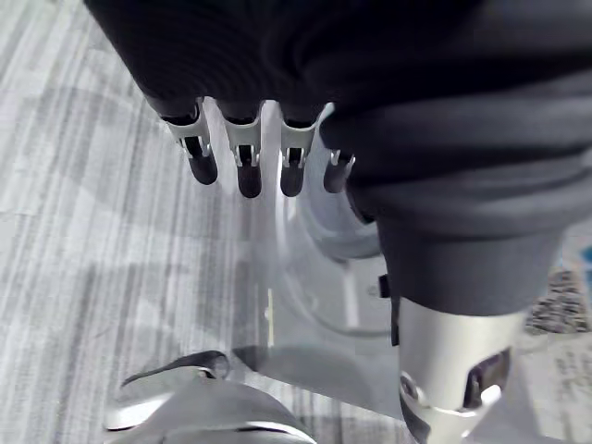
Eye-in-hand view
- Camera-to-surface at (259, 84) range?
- 72 mm
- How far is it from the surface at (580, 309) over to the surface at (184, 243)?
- 638 mm
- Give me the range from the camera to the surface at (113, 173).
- 636 mm
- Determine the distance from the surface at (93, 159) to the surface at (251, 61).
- 745 mm
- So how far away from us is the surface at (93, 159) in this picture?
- 635 mm
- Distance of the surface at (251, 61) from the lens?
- 63 mm
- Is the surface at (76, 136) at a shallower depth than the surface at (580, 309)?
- no
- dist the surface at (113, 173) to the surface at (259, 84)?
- 708 mm
